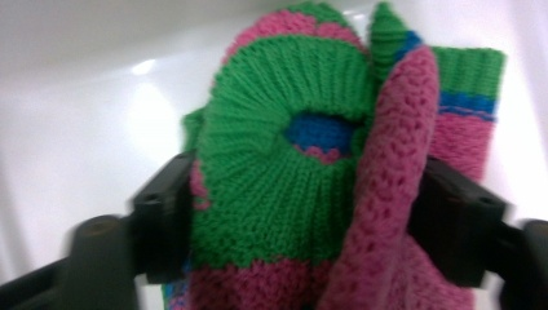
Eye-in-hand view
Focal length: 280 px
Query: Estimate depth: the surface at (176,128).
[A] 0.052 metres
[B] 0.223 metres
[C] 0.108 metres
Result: [C] 0.108 metres
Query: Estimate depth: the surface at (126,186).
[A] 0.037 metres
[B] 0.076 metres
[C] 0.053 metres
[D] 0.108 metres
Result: [D] 0.108 metres
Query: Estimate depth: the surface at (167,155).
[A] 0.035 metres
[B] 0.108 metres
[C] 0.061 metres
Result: [B] 0.108 metres
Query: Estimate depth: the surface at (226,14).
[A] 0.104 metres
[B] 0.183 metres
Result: [A] 0.104 metres
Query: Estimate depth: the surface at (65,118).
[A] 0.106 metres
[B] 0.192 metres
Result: [A] 0.106 metres
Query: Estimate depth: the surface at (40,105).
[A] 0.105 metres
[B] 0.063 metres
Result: [A] 0.105 metres
